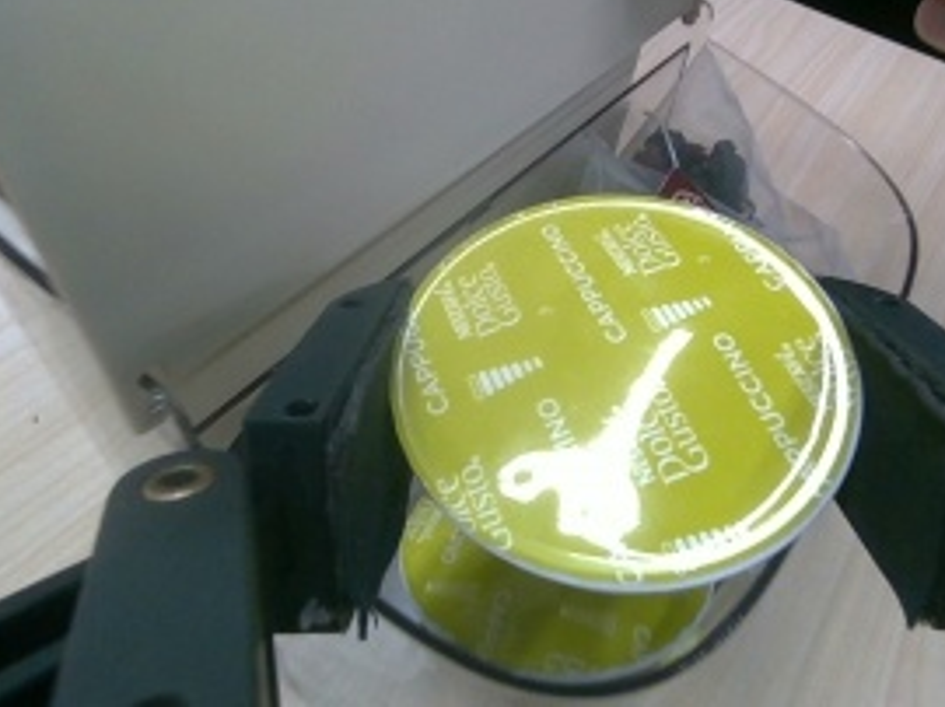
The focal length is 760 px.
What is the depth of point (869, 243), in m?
0.180
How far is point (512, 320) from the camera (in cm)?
8.6
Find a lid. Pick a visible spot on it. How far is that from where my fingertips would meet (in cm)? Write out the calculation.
Where the fingertips would meet: at (604, 337), depth ≈ 11.4 cm
Lid: at (624, 383), depth ≈ 8.0 cm
Forward = object depth - fingertip depth = 8.0 - 11.4 = -3.4 cm
Right of the fingertips ≈ -0.1 cm
Down from the fingertips ≈ 0.3 cm
Distance = √(forward² + right² + down²) = √((-3.4)² + (-0.1)² + 0.3²) = 3.4 cm
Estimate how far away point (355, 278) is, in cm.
11.7
